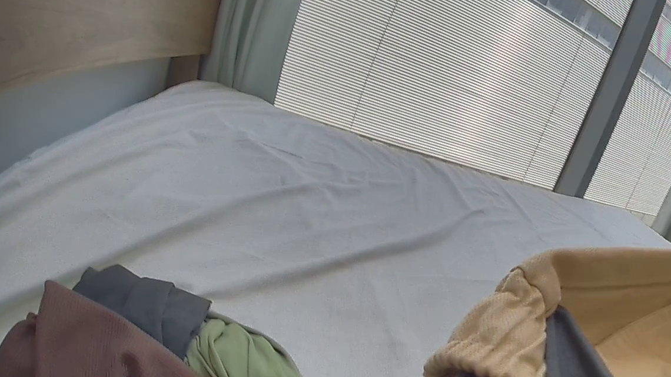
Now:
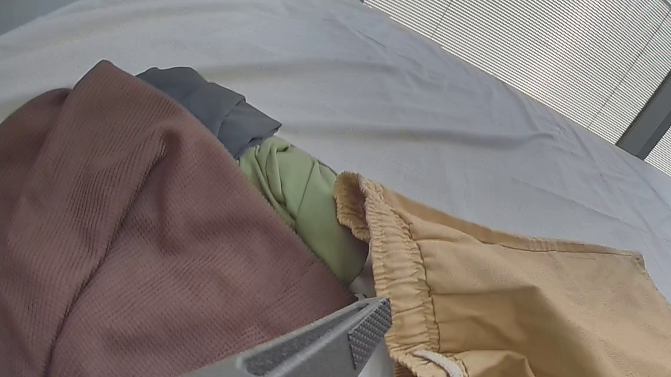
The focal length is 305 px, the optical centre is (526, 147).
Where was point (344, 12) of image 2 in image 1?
[254, 124]
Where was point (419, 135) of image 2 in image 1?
[347, 255]
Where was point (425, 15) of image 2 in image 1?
[341, 97]
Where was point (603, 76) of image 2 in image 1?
[530, 117]
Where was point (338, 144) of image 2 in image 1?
[269, 295]
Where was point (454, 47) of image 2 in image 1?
[377, 123]
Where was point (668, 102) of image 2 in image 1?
[599, 126]
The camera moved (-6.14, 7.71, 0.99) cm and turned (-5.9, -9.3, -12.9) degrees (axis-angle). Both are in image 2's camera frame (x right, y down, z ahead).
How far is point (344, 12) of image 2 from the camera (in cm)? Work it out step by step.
In image 1: (254, 124)
Lens distortion: too large to triangulate
Depth by eye ≈ 67.6 cm
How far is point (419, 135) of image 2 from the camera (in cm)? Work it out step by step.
In image 1: (347, 255)
Lens distortion: too large to triangulate
Depth by eye ≈ 42.3 cm
